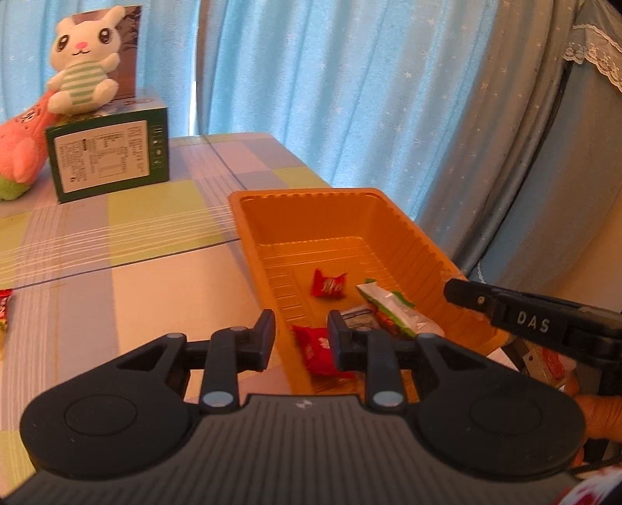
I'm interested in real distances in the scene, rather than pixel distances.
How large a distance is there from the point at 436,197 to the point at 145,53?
1121 millimetres

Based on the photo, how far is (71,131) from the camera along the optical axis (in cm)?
29.8

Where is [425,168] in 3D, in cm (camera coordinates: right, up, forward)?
(40.2, 25.5, 88.0)

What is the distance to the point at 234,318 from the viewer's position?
27.4cm

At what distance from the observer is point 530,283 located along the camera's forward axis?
90.5cm

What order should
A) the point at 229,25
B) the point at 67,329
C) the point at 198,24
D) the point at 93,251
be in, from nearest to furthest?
1. the point at 67,329
2. the point at 93,251
3. the point at 198,24
4. the point at 229,25

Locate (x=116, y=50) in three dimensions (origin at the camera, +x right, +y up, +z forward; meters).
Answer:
(-0.296, 0.308, 0.308)

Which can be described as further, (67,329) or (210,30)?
(210,30)

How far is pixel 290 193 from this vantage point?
35.0cm

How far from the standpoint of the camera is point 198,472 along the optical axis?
0.037 metres

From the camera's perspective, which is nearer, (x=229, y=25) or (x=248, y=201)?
(x=248, y=201)

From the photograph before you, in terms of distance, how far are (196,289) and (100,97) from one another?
327 millimetres

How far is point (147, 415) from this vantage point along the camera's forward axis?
0.161 ft

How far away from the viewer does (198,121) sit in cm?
64.8

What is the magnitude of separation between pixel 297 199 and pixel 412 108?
65.5cm

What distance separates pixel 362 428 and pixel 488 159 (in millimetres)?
1180

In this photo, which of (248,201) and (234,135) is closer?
(248,201)

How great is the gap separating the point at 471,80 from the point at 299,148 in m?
0.624

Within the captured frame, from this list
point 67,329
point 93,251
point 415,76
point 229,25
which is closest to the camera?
point 67,329

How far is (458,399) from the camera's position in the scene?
54 millimetres

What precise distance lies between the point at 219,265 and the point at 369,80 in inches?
27.29

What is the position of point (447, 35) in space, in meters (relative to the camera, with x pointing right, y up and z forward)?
(0.429, 0.628, 0.621)

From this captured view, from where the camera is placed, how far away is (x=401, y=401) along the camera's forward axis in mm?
58
